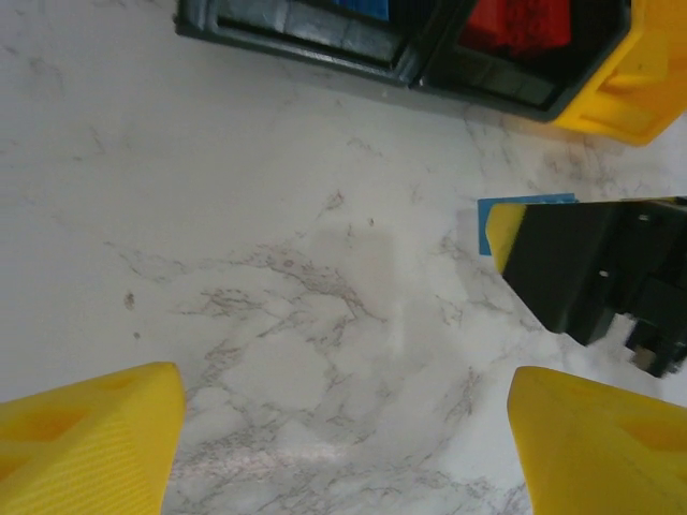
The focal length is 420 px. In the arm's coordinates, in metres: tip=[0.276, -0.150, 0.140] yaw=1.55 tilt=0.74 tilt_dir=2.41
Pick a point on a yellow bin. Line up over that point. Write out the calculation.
Yellow bin: pixel (636, 96)
Where the gripper would land: (213, 318)
Gap right in the picture ≈ 0.291 m
Gap up in the picture ≈ 0.154 m
Picture right, in the arm's axes = (cos(yaw), sin(yaw)) = (cos(1.55), sin(1.55)) = (0.021, 1.000)
Picture up, in the arm's axes = (-sin(yaw), cos(yaw)) = (-1.000, 0.021)
Move = gap right × picture right + gap up × picture up = 0.291 × (0.021, 1.000) + 0.154 × (-1.000, 0.021) = (-0.148, 0.294) m
Goal = tip + move = (0.276, -0.150) + (-0.148, 0.294) = (0.128, 0.144) m
Distance to move = √((-0.148)² + 0.294²) = 0.329 m
Lined up to begin with (within 0.02 m)? 0.329 ≥ 0.02, so no
